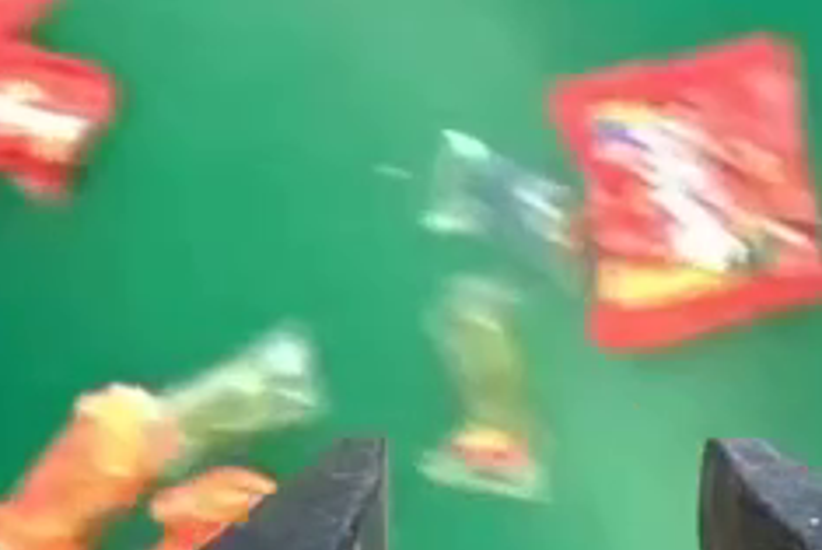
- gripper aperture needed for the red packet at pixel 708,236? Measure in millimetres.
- roughly 72 mm
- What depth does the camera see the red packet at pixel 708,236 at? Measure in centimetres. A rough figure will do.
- roughly 36 cm
